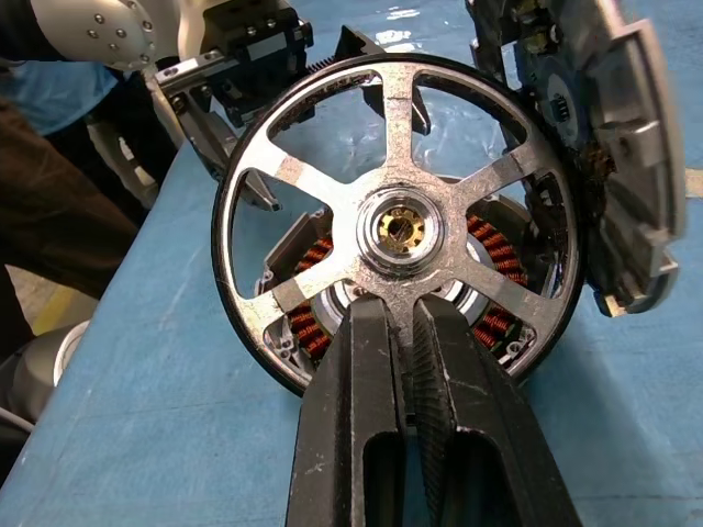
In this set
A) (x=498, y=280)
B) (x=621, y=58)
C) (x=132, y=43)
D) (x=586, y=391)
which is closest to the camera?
(x=621, y=58)

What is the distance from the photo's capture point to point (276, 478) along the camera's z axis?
0.450 feet

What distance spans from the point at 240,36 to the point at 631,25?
0.536ft

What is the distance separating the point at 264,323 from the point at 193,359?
0.095 meters

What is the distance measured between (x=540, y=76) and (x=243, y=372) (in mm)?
139

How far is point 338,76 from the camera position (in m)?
0.097

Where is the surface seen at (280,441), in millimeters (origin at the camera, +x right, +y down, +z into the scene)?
(-22, 59, 145)

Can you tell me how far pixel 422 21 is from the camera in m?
0.412

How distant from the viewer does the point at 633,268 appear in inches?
3.29

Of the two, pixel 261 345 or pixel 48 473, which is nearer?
pixel 261 345

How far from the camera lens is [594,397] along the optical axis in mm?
137

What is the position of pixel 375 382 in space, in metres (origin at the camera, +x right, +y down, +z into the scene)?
(0.004, 0.018, 0.067)

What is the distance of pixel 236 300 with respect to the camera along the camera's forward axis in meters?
0.098

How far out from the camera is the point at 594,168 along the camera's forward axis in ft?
0.287

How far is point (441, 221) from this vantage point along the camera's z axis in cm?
9.6

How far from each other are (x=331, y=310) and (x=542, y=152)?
6.0 centimetres

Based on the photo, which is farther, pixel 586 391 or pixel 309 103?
pixel 586 391

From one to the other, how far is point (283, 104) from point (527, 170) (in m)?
0.057

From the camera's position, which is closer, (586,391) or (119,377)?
(586,391)

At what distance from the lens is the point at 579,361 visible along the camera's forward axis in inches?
5.74

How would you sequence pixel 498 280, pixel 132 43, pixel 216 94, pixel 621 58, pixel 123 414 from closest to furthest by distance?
pixel 621 58 < pixel 498 280 < pixel 123 414 < pixel 216 94 < pixel 132 43

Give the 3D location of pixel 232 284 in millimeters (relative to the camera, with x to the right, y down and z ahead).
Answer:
(-26, 5, 100)
